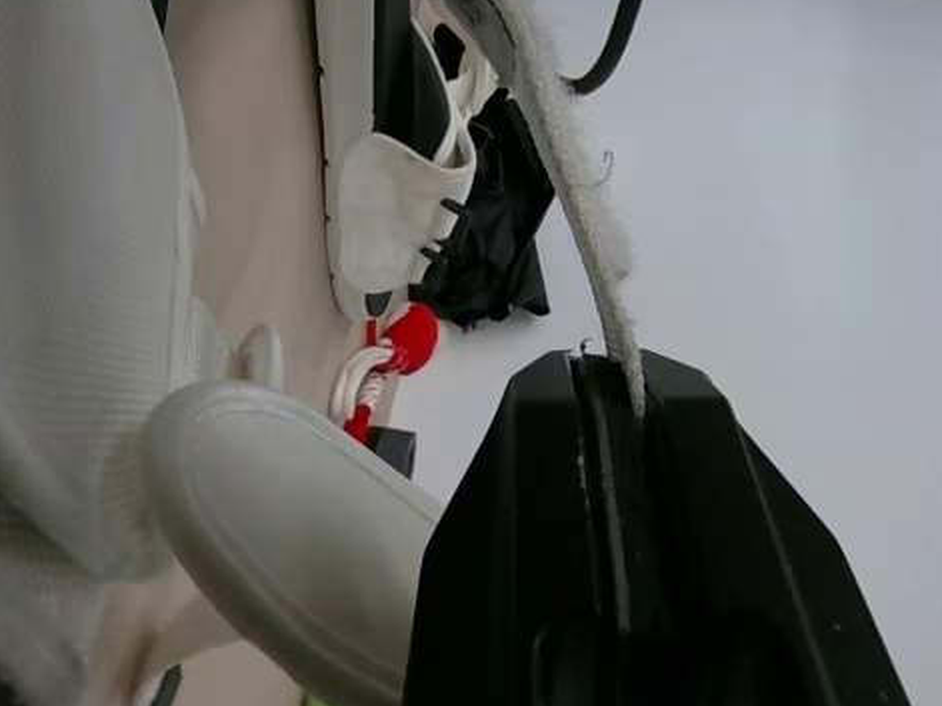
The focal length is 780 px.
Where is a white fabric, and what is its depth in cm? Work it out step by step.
Location: (293, 527)
Edges: (235, 627), (368, 452)
Size in pixels = √((368 − 235)² + (627 − 452)²) = 220 px
Real size ≈ 2.7 cm
Distance = focal length × real size ÷ size in pixels = 780 × 2.7 ÷ 220 = 9.6 cm
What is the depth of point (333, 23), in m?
0.29
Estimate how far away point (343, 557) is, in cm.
9.1
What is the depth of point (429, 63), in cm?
36.6
